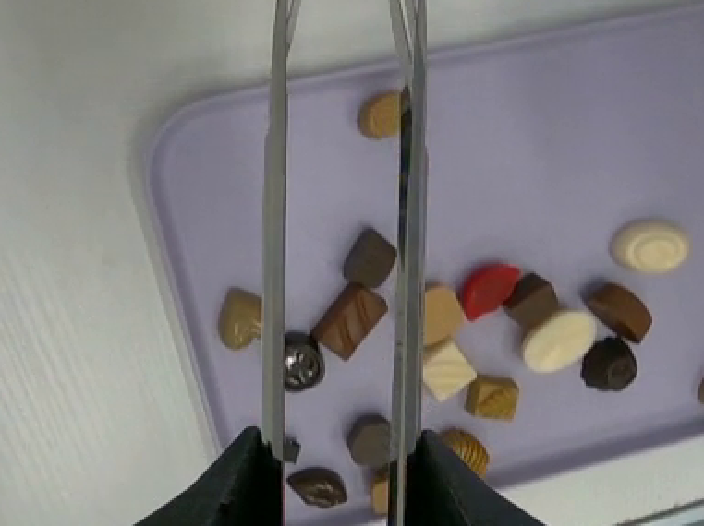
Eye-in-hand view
Q: If someone looks at this photo as it is, which side, left or right, should they search for the lilac tray near [577, 131]?
A: right
Q: I want a half-size crop that includes the part of the lilac tray near [577, 131]. Which half do I discard, right or left?
A: left
